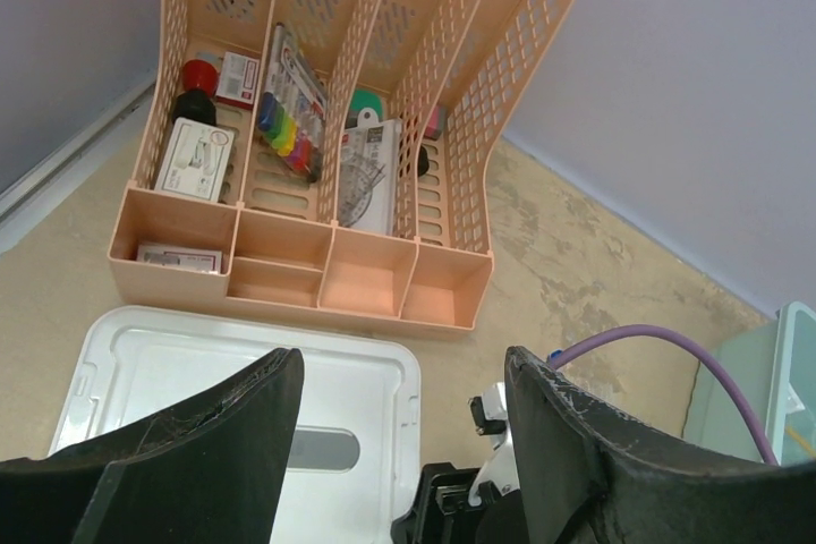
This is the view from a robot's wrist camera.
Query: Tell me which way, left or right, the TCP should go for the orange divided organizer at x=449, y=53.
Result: I'd say right.
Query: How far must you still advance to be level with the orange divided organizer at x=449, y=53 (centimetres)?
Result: Still 37.6 centimetres.
